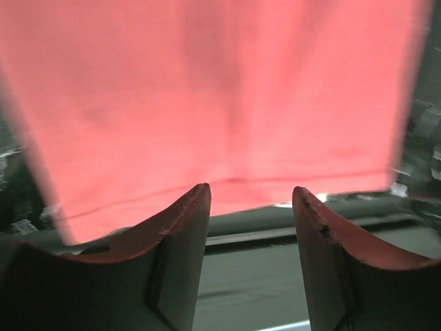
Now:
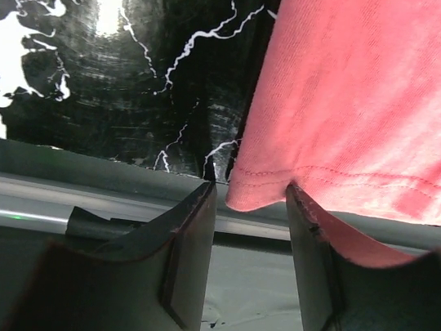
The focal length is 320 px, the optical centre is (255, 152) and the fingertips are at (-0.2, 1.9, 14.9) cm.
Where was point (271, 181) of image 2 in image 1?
[89, 220]
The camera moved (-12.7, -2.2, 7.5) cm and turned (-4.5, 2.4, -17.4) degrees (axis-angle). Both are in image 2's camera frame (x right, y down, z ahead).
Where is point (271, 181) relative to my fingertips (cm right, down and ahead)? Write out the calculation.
Match in image 1: (89, 220)
Lens distortion: small
Without the rotation = (89, 220) rotated by (4.5, -2.4, 17.4) degrees = (64, 140)
Shift in x = 64 − 271 = -207 px
Pixels from centre = 64 − 255 = -191 px
Depth = (focal length × move right − pixels from centre × move ahead) / shift = (320 × (-12.7) − (-191) × 7.5) / (-207) = (-4064 − (-1432.5)) / (-207) = -2631.5 / (-207) = 12.7 cm
Right of the camera = (x − centre x) × depth / focal length = (271 − 255) × 12.7 / 320 = 0.6 cm
Down from the camera = (y − centre y) × depth / focal length = (181 − 152) × 12.7 / 320 = 1.2 cm
Offset = (right, down, depth) − fingertips = (0.6, 1.2, 12.7) − (-0.2, 1.9, 14.9) = (0.8, -0.7, -2.2) cm
Between the fingers? no
